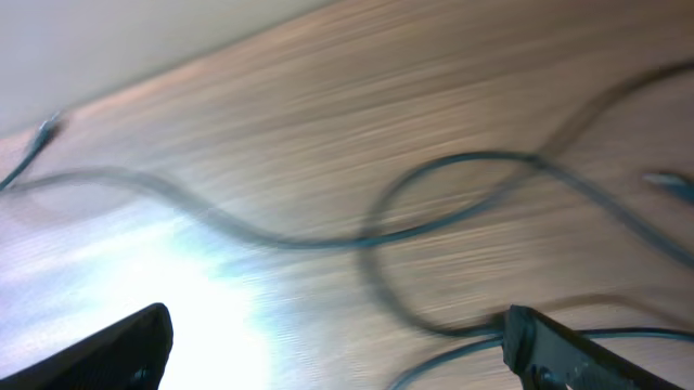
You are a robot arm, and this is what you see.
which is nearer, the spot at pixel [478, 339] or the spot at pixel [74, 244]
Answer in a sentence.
The spot at pixel [478, 339] is closer.

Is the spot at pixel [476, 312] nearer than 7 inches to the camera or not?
no

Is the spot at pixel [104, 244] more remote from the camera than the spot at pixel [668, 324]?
yes

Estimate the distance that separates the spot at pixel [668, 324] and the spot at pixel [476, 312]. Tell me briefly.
Around 4.6 inches, point to point.

